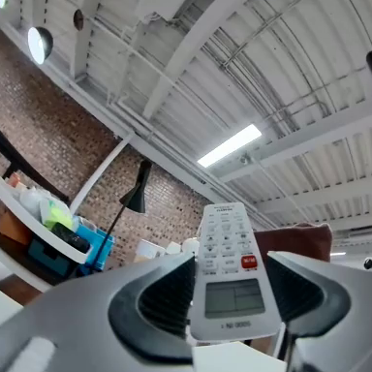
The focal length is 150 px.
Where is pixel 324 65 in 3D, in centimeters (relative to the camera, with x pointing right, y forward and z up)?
(143.1, 85.0, 137.9)

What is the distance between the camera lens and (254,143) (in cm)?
224.3

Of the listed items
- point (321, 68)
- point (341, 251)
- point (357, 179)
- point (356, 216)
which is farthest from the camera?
point (341, 251)

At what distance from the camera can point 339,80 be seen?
33.74 inches

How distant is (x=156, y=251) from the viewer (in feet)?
3.439

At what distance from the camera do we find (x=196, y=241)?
1.022 metres

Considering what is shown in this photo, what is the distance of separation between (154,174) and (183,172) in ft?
2.079

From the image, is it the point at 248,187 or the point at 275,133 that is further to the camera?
the point at 248,187

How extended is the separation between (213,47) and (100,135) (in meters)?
2.329

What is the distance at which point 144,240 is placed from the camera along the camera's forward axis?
103.4 centimetres

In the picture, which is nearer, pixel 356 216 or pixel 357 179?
pixel 357 179

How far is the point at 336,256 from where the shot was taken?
3364 millimetres

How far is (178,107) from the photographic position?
7.727 feet

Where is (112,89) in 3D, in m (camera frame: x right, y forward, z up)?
(-1.341, 2.260, 1.617)

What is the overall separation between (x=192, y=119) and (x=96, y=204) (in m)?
2.097

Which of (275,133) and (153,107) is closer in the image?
(275,133)

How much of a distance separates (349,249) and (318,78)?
19.776 feet

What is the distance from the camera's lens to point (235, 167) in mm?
2556

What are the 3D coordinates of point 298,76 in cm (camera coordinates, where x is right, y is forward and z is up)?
(122.6, 113.2, 132.4)

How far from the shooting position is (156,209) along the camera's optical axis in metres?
2.735

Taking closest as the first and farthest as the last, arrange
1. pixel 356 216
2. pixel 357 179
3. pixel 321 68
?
pixel 321 68 < pixel 357 179 < pixel 356 216

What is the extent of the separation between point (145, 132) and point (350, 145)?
3.444m

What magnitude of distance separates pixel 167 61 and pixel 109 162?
177.9 centimetres
